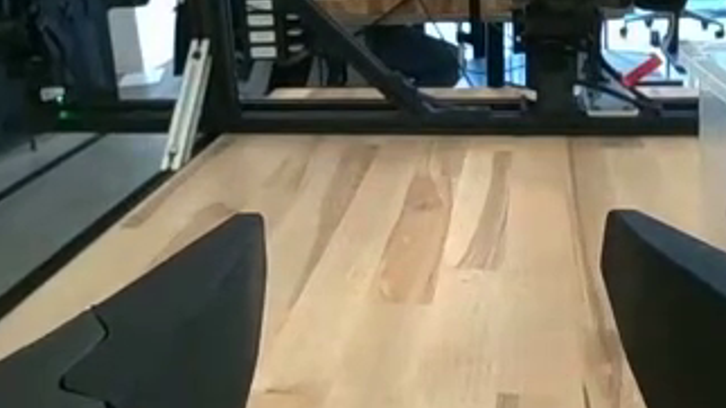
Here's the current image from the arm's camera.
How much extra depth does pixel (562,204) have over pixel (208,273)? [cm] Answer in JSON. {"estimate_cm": 51}
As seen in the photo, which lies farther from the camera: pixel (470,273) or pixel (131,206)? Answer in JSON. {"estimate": "pixel (131,206)"}
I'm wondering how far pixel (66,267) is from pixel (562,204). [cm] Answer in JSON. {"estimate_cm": 39}
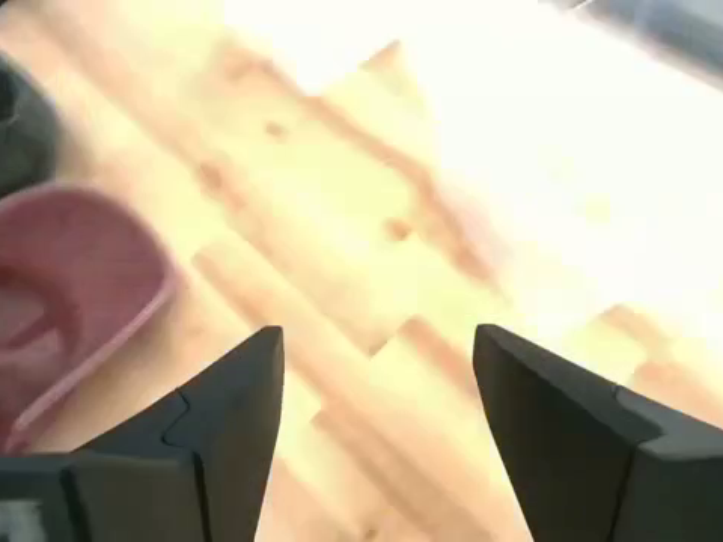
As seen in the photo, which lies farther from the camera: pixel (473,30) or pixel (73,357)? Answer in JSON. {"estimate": "pixel (473,30)"}
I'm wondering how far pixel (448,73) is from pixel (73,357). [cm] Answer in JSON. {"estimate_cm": 38}
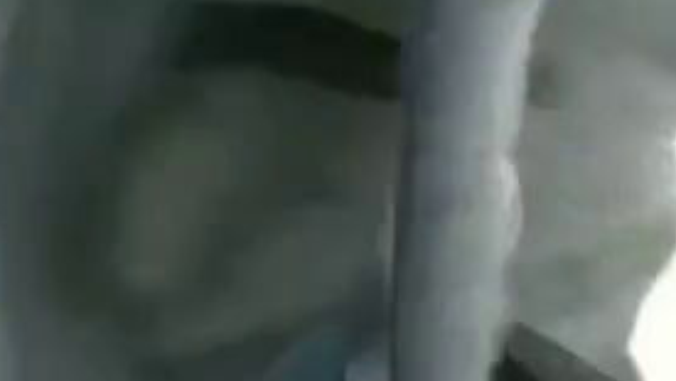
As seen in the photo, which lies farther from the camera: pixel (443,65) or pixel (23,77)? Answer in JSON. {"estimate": "pixel (23,77)"}
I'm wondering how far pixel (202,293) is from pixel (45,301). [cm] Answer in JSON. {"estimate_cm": 3}
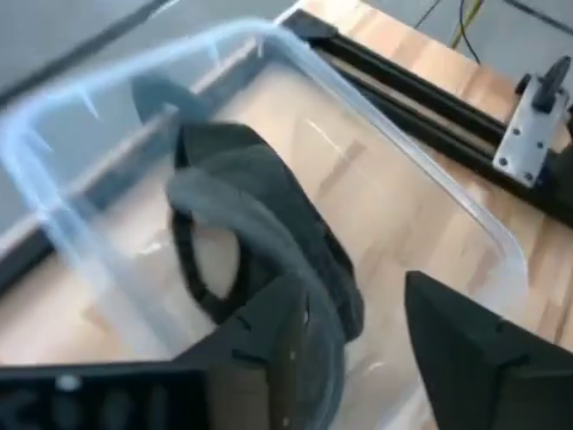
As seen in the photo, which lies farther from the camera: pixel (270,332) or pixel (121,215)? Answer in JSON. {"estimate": "pixel (121,215)"}
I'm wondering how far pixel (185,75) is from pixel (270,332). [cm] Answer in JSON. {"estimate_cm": 44}
